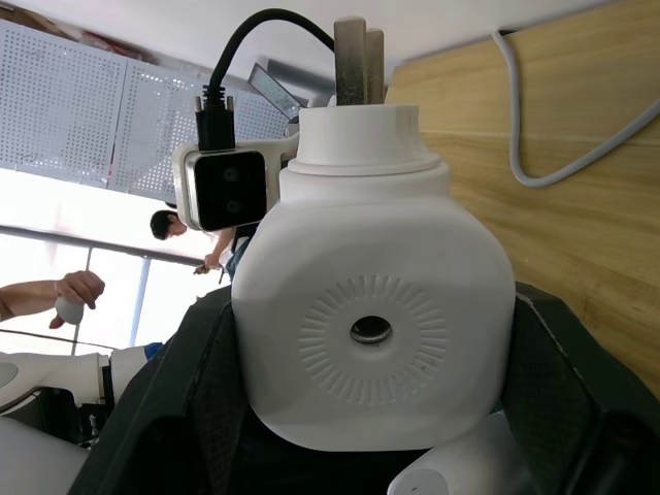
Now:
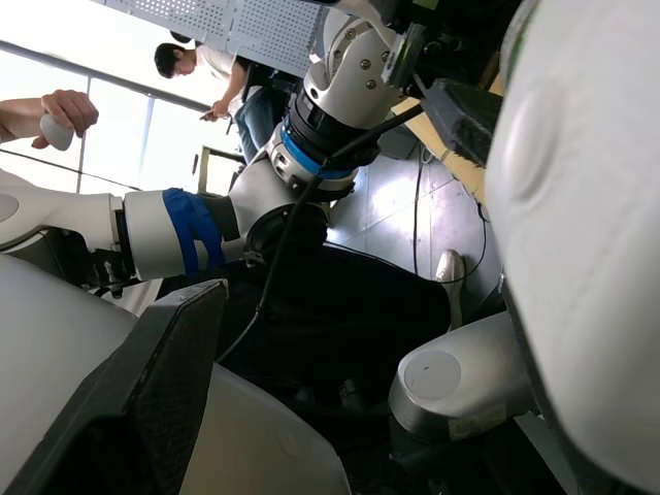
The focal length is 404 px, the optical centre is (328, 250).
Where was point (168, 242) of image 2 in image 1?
hidden
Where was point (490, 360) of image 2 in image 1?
[474, 470]
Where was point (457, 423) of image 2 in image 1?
out of view
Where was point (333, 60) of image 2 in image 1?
hidden
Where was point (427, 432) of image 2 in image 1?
out of view
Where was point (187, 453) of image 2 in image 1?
on the gripper
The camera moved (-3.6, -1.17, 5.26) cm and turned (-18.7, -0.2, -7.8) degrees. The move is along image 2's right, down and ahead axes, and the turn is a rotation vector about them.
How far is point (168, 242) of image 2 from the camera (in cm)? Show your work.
In image 1: hidden, so can't triangulate
Estimated depth ≈ 27.7 cm
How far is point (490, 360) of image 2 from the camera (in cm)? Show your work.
In image 1: (474, 470)
Lens distortion: small
Corrected for the turn = (474, 470) rotated by (18.7, 0.2, 7.8) degrees = (439, 336)
Parallax in x = 439 - 490 = -51 px
Pixels from centre = 439 - 328 = 111 px
Depth = (focal length * move right - pixels from centre * move ahead) / parallax = (404 * (-3.6) - 111 * 5.26) / (-51) = (-1454.4 - 583.86) / (-51) = -2038.26 / (-51) = 40.0 cm
